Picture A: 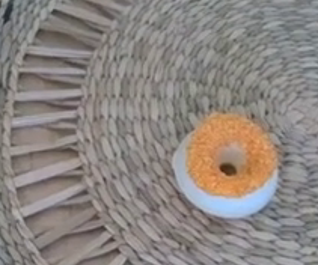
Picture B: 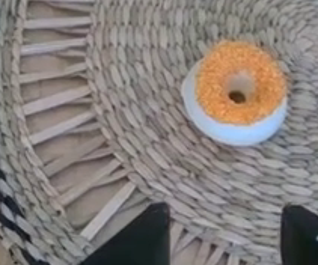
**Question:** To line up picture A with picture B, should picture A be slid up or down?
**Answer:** Up.

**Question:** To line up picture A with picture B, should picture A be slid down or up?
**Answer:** Up.

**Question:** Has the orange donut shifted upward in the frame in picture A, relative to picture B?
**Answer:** No.

